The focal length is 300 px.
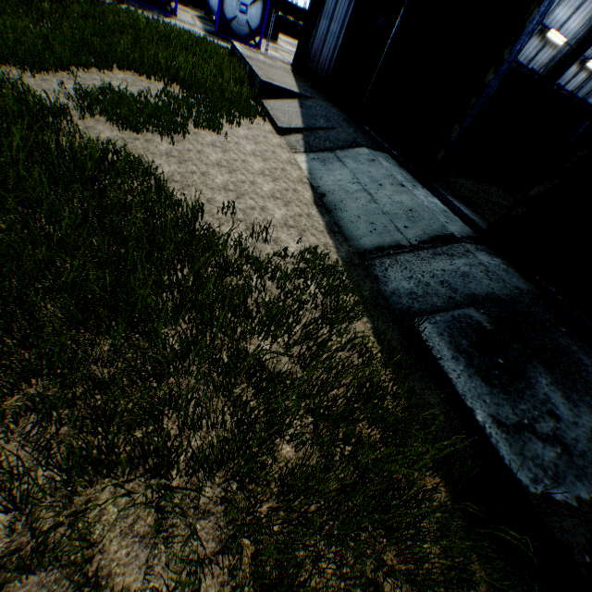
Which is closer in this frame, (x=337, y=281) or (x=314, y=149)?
(x=337, y=281)

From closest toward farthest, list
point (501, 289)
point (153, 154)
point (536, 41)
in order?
point (501, 289) < point (153, 154) < point (536, 41)

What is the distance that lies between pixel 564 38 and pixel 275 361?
2694 cm

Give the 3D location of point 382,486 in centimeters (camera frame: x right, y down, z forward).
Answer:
(73, 161, 250)

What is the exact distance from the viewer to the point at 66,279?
2889 millimetres

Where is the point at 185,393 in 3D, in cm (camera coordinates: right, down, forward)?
(-94, 83, 252)

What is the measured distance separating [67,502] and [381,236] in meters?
5.84

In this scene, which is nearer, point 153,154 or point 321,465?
point 321,465

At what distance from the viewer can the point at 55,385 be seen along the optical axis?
7.69ft

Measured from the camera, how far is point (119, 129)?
229 inches

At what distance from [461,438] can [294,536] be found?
7.86 feet

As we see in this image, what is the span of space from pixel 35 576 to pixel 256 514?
4.32 ft

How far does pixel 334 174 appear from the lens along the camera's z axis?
7676mm

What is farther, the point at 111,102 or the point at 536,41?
the point at 536,41

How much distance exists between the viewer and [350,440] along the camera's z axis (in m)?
2.85

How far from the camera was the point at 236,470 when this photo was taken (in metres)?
2.34

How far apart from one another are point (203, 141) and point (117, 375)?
6.23 meters

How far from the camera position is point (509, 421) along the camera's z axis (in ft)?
11.6

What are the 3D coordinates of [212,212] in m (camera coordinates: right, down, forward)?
(-1.42, -1.42, 5.01)

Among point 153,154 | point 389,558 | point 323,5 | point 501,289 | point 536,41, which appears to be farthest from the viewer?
point 536,41

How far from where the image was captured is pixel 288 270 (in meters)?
4.59

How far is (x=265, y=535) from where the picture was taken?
2.08 metres

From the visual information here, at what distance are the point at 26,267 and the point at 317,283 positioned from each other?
11.0ft
